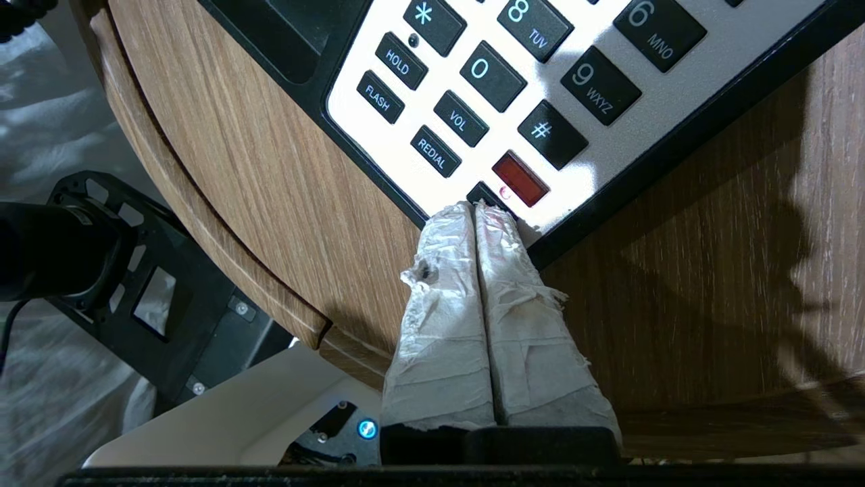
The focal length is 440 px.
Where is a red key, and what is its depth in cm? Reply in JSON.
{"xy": [520, 179], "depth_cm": 11.5}
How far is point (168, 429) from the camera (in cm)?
20.1
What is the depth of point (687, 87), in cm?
8.7
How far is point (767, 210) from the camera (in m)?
0.123
